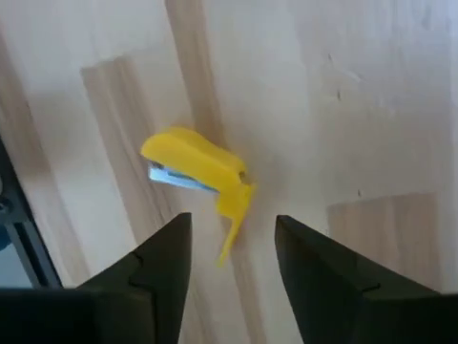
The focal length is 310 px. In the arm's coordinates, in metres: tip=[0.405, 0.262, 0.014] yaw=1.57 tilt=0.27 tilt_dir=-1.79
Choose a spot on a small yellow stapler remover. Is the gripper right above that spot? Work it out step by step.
Small yellow stapler remover: pixel (197, 172)
Going straight down, the gripper lands at: (240, 213)
Gap right in the picture ≈ -0.016 m
Gap up in the picture ≈ 0.017 m
Picture right, in the arm's axes = (cos(yaw), sin(yaw)) = (cos(1.57), sin(1.57)) = (0.001, 1.000)
Picture up, in the arm's axes = (-sin(yaw), cos(yaw)) = (-1.000, 0.001)
Move = gap right × picture right + gap up × picture up = -0.016 × (0.001, 1.000) + 0.017 × (-1.000, 0.001) = (-0.017, -0.016) m
New position = tip + move = (0.405, 0.262) + (-0.017, -0.016) = (0.388, 0.246) m
Distance to move = √((-0.017)² + (-0.016)²) = 0.023 m
Lined up (within 0.02 m)? 0.023 ≥ 0.02, so no
